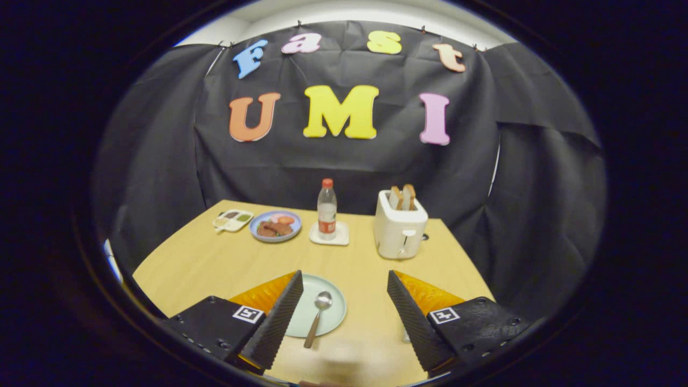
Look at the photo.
**Question:** Which object lies further away from the lens, the surface at (398, 299) or the pale green plate seen at (338, 301)? Format: JSON
**Answer:** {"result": "pale green plate seen at (338, 301)"}

**Question:** which one closer to camera, the white toaster seen at (400, 232) or the surface at (249, 219)? Format: JSON
**Answer:** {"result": "white toaster seen at (400, 232)"}

**Question:** Given the surface at (473, 174) and the small divided dish seen at (232, 220), return the one closer to the camera. Format: JSON
**Answer:** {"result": "small divided dish seen at (232, 220)"}

**Question:** Are the camera and the surface at (344, 94) separated by more than 50 inches? Format: JSON
**Answer:** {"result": false}

**Question:** depth from camera for the surface at (417, 220)
(in inches) No need to be exact. Format: JSON
**Answer:** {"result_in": 17}

**Question:** distance from camera to the surface at (241, 141)? (in inches) No need to be exact. Format: JSON
**Answer:** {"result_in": 29}

**Question:** Please tell me the depth of the surface at (375, 277) as seen from the camera. (in inches) No need to be exact. Format: JSON
**Answer:** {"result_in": 16}

**Question:** Please compute the straight-line distance between the small divided dish seen at (232, 220) and the white toaster seen at (400, 232). (in inches) No need to be exact. Format: JSON
**Answer:** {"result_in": 25}

